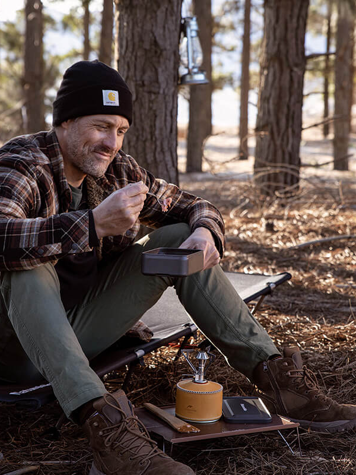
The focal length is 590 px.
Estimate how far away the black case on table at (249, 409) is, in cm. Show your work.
Opposite edges: (222, 412), (270, 413)
Actual span ≈ 16.1 cm
Span in the image = √((270 − 222)² + (413 − 412)²) = 48 px
Distance = focal length × actual span / span in the image = 590 × 16.1 / 48 = 197.9 cm
